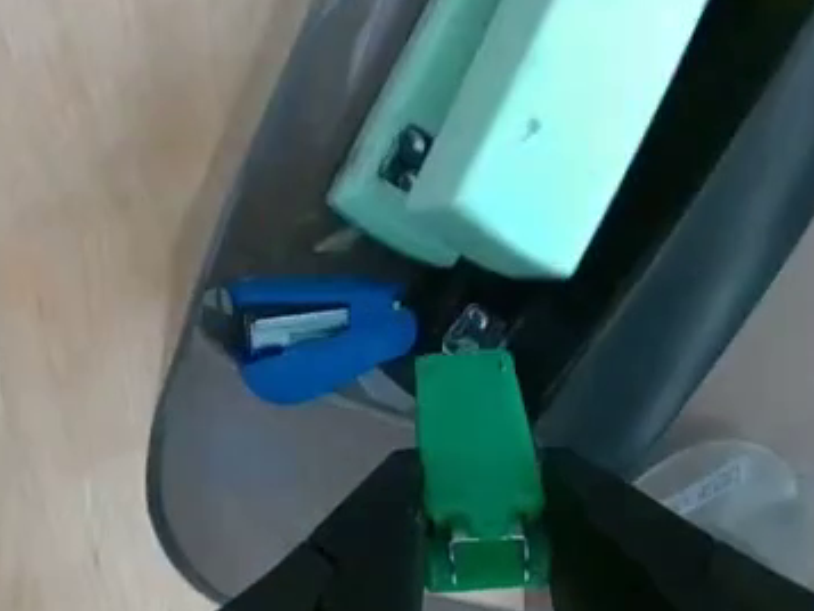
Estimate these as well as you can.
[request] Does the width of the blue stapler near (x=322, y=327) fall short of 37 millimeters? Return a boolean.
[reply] True
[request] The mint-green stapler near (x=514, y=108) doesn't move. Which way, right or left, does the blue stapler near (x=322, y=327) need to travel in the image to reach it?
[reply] Right.
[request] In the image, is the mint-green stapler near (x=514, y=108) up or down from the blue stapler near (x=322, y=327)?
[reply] Up.
